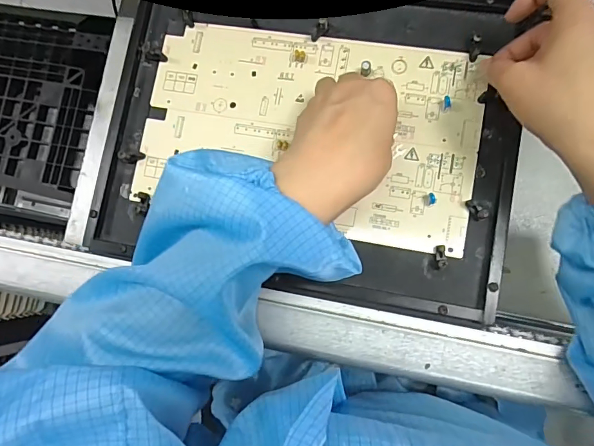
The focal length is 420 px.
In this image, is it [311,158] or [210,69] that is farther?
[210,69]

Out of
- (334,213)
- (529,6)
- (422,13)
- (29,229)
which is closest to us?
(334,213)

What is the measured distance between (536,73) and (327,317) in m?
0.225

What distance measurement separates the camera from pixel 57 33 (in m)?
1.031

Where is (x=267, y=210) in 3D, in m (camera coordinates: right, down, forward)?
(-0.016, -0.007, 0.233)

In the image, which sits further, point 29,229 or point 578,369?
point 29,229

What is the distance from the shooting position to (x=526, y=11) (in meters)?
0.302

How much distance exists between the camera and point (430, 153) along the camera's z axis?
35.4 centimetres

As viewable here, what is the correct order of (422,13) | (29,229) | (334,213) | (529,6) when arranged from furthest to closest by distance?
1. (29,229)
2. (422,13)
3. (529,6)
4. (334,213)

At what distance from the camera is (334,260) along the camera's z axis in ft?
0.843

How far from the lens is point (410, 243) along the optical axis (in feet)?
1.152

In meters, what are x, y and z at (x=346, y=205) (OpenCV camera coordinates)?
(0.031, -0.011, 0.262)

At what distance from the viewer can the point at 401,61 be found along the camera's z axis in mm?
364

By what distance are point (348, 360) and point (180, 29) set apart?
1.082ft

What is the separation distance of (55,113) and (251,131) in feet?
2.838

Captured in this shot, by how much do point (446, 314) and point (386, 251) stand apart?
0.223ft

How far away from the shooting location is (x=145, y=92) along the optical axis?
1.277 feet

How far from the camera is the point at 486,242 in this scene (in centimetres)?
34.1

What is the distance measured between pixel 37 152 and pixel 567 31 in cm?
109.9

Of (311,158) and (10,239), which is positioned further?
(10,239)

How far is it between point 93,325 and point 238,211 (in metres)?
0.112

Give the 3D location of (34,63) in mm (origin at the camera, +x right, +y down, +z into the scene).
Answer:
(-638, -387, 1026)

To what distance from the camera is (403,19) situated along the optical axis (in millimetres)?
366
